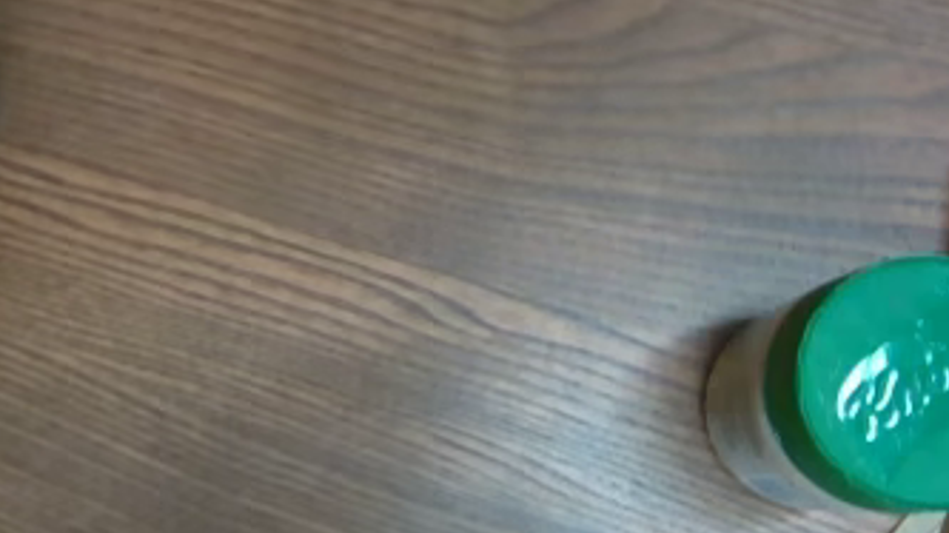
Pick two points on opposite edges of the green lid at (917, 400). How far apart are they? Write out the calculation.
Physical size ≈ 6.4 cm
Endpoints: (917, 257), (917, 508)
Size in the image = 508 - 257 = 251 px
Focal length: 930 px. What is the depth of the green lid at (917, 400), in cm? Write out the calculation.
Depth = focal length * physical size / size in the image = 930 * 6.4 / 251 = 23.7 cm
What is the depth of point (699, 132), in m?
0.33
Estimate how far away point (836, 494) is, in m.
0.24
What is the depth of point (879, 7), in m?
0.33
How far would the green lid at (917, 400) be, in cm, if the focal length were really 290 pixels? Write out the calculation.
Depth = focal length * physical size / size in the image = 290 * 6.4 / 251 = 7.4 cm
